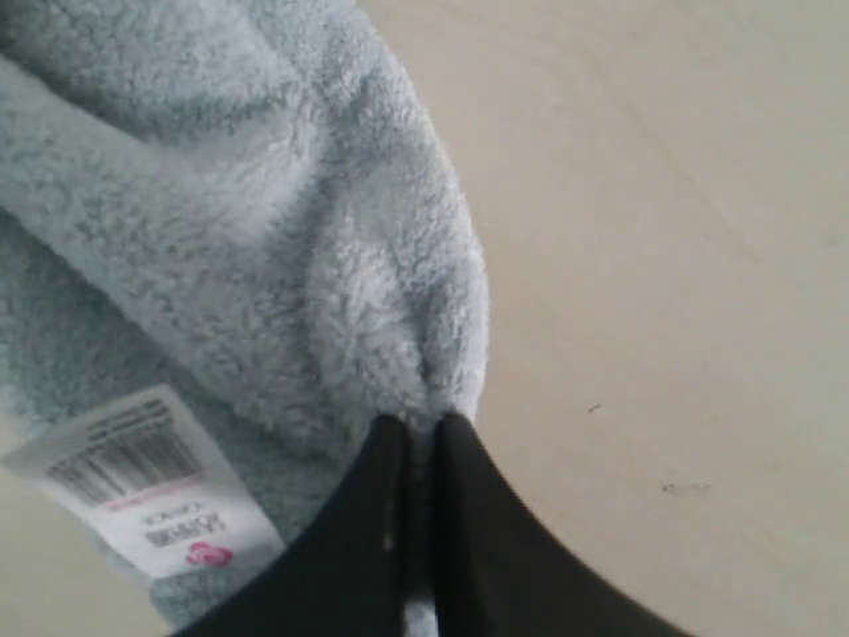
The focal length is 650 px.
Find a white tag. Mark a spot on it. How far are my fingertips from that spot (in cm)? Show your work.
Where the fingertips would meet: at (419, 459), depth ~ 12.0 cm
White tag: at (146, 485), depth ~ 12.9 cm
Ahead = object depth - fingertip depth = 12.9 - 12.0 = 0.9 cm
Right of the fingertips ~ -5.4 cm
Down from the fingertips ~ 0.7 cm
Straight-line distance = sqrt(ahead**2 + right**2 + down**2) = sqrt(0.9**2 + (-5.4)**2 + 0.7**2) = 5.5 cm
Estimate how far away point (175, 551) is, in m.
0.134
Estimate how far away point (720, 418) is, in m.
0.143
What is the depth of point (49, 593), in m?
0.204
